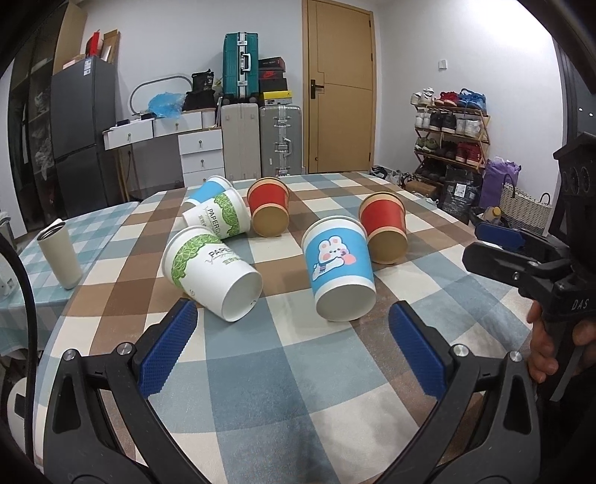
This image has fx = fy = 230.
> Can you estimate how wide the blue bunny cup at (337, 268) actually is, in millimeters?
The blue bunny cup at (337, 268): about 56 mm.
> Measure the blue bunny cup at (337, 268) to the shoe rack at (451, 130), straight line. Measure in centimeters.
Somewhere around 186.8 cm.
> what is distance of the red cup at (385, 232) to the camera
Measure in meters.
It's 0.251 m away.
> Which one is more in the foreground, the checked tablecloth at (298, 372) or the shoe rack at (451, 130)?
The checked tablecloth, it seems.
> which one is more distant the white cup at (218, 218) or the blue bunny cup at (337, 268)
The white cup lies farther out.
